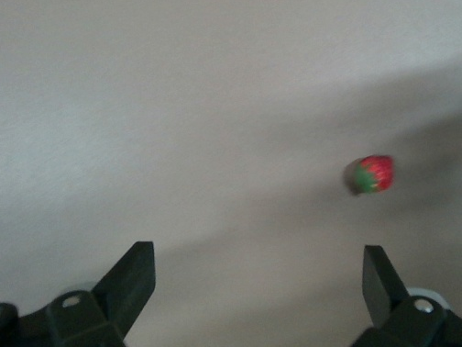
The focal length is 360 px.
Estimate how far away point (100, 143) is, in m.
0.281
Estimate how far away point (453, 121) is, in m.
0.325
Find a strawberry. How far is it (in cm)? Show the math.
Location: (373, 173)
Edge pixels: (353, 173), (392, 173)
Span in pixels = 392 - 353 = 39 px
True span ≈ 3.4 cm
Depth = focal length · true span / span in pixels = 360 · 3.4 / 39 = 31.4 cm
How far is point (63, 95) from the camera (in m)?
0.277
